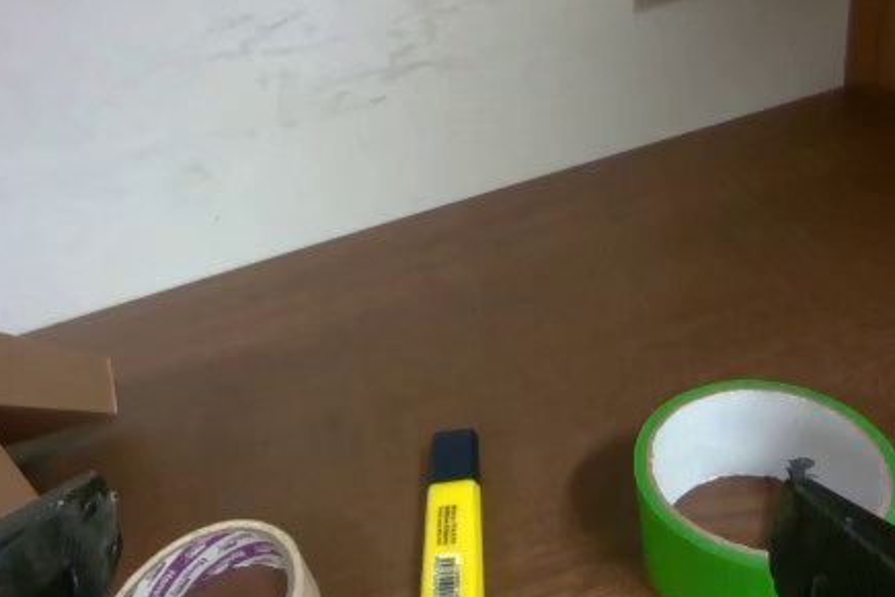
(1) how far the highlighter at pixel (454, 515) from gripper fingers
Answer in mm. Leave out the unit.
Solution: 211
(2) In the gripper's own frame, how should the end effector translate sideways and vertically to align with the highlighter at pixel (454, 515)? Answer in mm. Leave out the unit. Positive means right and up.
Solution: 3, -150
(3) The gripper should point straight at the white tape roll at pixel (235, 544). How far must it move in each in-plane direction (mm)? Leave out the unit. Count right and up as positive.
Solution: -98, -174
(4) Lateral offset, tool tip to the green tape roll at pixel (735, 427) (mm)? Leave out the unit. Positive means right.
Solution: 121
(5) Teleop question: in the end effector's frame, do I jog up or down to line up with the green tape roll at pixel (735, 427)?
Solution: down
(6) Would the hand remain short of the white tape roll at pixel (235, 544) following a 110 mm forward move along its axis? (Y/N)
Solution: Y
